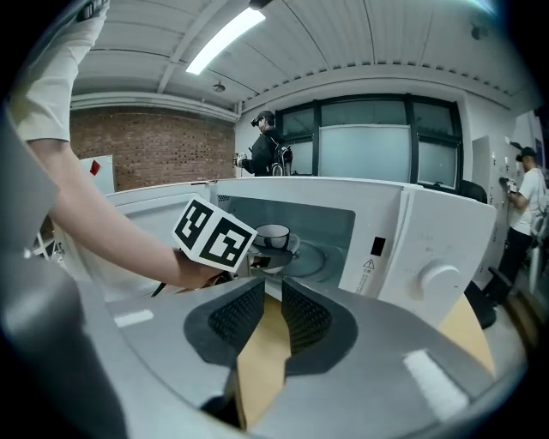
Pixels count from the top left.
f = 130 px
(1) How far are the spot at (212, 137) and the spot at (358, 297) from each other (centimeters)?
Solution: 335.8 centimeters
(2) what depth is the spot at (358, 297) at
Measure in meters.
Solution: 0.064 meters
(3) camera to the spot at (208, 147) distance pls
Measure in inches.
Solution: 97.8 inches
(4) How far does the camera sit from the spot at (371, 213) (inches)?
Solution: 4.6 inches
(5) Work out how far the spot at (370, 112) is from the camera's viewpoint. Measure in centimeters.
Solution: 146.4 centimeters
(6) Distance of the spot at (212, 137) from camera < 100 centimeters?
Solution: no
